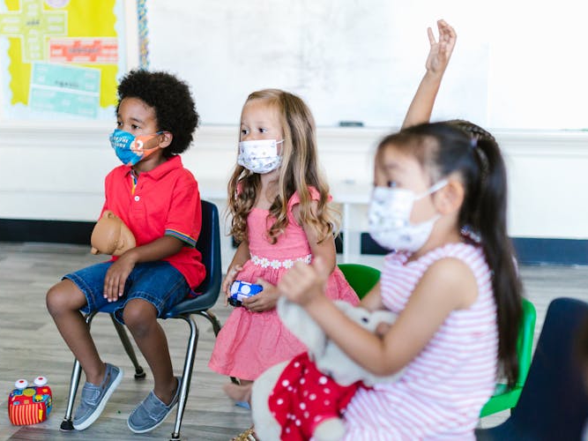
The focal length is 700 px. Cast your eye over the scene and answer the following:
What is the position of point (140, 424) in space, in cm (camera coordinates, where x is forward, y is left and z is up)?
(215, 47, -63)

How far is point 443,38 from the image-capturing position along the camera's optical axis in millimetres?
1677

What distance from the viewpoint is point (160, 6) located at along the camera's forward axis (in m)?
4.26

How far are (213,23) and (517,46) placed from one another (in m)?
1.79

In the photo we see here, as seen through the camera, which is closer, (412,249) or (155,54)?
(412,249)

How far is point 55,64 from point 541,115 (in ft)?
9.96

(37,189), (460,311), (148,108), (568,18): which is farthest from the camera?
(37,189)

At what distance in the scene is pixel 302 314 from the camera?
111cm

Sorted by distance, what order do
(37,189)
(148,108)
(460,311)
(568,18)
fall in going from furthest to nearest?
(37,189) > (568,18) > (148,108) > (460,311)

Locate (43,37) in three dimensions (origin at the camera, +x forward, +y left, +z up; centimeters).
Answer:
(448, 160, 117)

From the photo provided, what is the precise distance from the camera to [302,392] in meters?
1.19

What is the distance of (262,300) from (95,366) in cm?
63

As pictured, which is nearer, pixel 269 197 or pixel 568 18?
pixel 269 197

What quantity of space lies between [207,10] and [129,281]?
2515 millimetres

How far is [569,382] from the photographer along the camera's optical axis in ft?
3.97

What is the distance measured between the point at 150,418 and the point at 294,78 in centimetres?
257

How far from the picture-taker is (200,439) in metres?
2.15

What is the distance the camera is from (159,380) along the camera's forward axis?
84.0 inches

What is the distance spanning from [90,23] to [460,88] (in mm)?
2323

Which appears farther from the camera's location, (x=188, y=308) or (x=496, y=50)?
(x=496, y=50)

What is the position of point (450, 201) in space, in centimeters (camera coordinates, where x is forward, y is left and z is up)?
(112, -25, 3)

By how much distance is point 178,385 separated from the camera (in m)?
2.21

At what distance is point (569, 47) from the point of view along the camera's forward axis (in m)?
3.98
